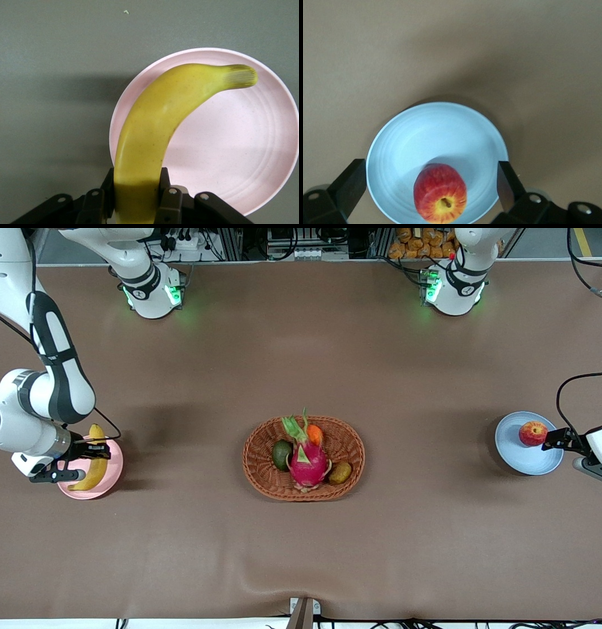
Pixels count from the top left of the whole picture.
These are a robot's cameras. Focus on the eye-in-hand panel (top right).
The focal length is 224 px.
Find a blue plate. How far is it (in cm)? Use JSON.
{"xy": [411, 139], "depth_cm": 32.0}
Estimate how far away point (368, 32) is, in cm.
29.5
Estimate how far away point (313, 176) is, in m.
0.323
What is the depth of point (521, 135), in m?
0.341
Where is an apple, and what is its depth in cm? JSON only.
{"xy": [440, 193], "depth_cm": 27.2}
